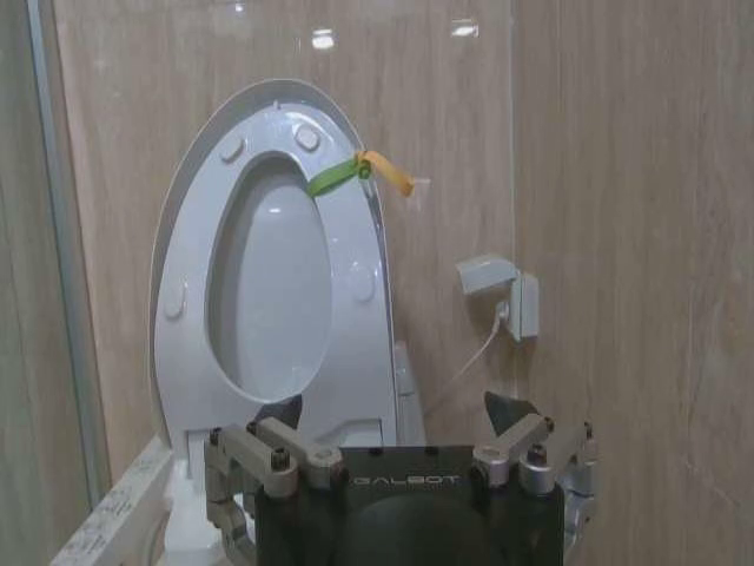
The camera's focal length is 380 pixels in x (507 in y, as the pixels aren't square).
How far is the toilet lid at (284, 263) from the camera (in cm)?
60.5
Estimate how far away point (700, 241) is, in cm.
36.2
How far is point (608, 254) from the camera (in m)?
0.519
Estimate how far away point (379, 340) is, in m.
0.560
